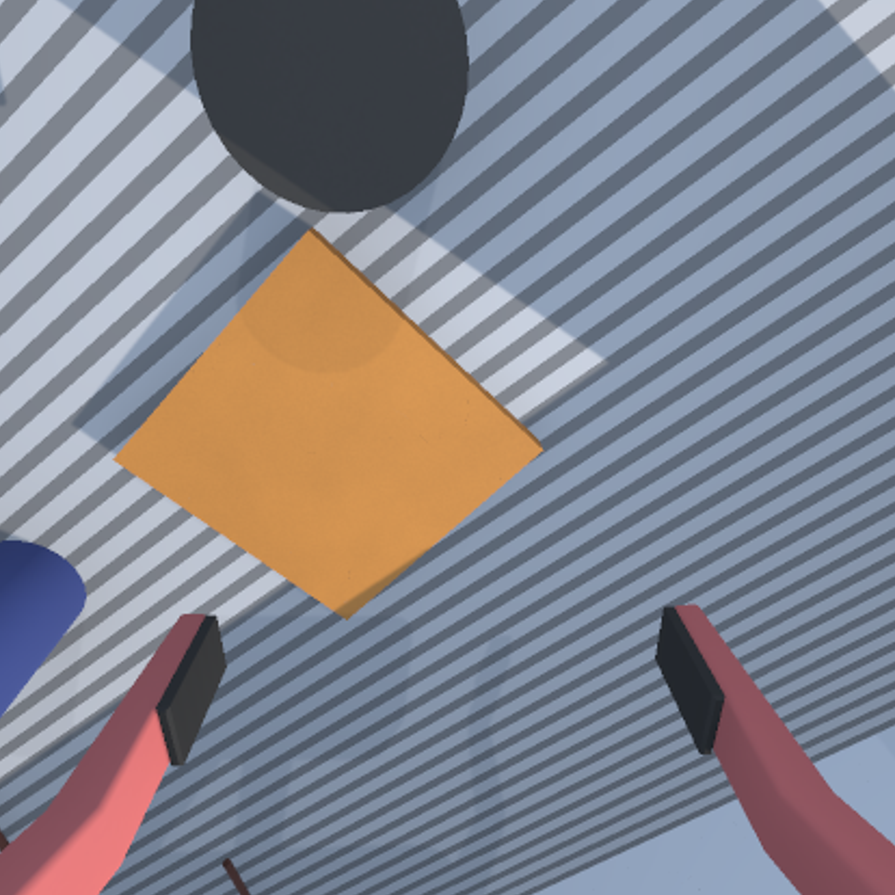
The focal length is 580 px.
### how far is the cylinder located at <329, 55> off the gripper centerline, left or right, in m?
Left 0.014m.

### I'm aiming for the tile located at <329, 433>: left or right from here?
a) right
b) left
b

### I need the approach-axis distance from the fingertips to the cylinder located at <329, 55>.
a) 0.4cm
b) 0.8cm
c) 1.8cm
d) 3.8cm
c

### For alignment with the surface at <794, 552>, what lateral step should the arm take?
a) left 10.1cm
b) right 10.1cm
b

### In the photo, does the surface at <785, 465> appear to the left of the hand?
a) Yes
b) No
b

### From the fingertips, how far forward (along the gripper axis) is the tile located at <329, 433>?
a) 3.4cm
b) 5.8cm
b

